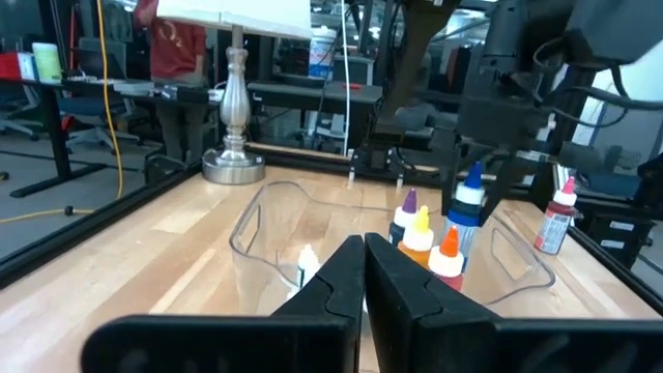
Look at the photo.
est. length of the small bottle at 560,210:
122 mm.
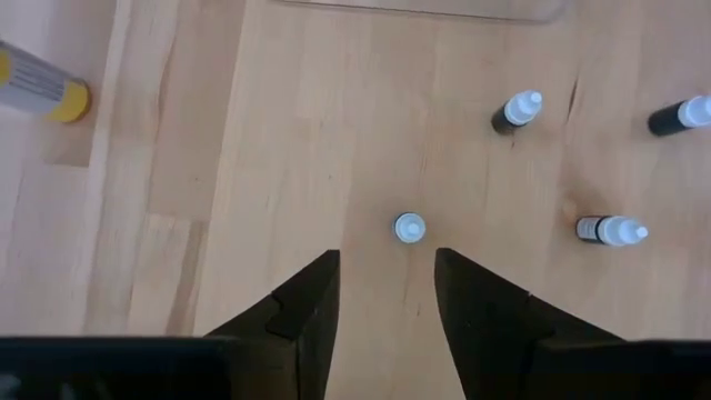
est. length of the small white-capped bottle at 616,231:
42 mm.
